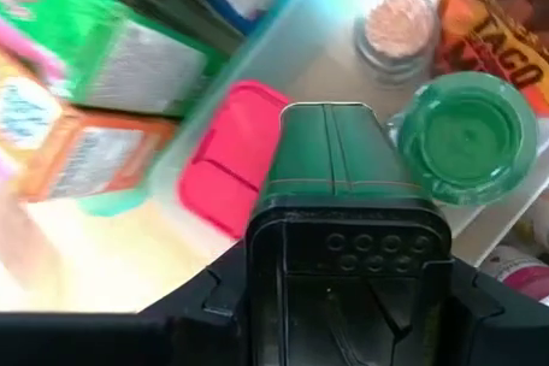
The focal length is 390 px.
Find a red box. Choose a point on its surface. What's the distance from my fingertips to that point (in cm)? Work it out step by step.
Where the fingertips would meet: pixel (327, 238), depth ≈ 11.0 cm
Red box: pixel (228, 155), depth ≈ 17.0 cm
Forward = object depth - fingertip depth = 17.0 - 11.0 = 6.0 cm
Right of the fingertips ≈ -3.8 cm
Down from the fingertips ≈ -2.5 cm
Total distance = sqrt(forward^2 + right^2 + down^2) = sqrt(6.0^2 + (-3.8)^2 + (-2.5)^2) = 7.5 cm
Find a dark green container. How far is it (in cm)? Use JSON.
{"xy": [342, 172], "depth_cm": 7.9}
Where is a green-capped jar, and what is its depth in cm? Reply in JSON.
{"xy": [466, 140], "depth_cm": 12.7}
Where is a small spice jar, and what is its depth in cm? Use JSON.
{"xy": [396, 29], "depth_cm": 17.9}
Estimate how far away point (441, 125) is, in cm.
12.9
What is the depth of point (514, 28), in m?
0.138
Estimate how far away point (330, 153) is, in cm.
8.9
